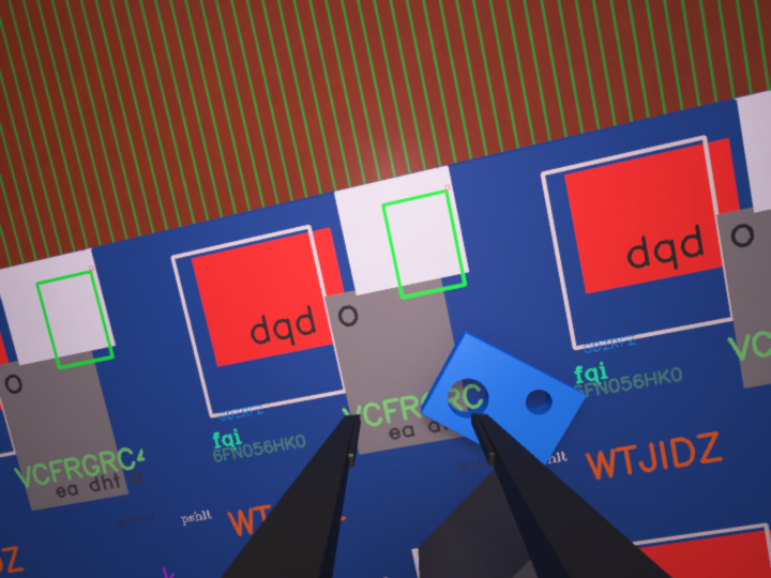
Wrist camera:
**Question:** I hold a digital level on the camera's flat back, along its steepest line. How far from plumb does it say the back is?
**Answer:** 85 degrees

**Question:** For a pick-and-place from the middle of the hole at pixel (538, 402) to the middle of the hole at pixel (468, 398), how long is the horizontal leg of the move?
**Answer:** 0.042 meters

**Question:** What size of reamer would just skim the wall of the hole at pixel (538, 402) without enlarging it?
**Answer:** 0.016 meters

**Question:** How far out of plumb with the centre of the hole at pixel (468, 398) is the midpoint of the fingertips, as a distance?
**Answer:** 0.037 meters

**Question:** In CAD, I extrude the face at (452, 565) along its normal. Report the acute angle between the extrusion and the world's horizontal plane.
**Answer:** 0 degrees

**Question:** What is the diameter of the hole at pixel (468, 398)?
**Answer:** 0.025 meters

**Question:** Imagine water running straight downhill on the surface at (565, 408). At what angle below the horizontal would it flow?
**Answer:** 0 degrees

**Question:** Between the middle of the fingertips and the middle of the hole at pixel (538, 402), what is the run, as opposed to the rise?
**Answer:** 0.078 meters

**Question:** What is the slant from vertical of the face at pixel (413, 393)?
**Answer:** 90 degrees

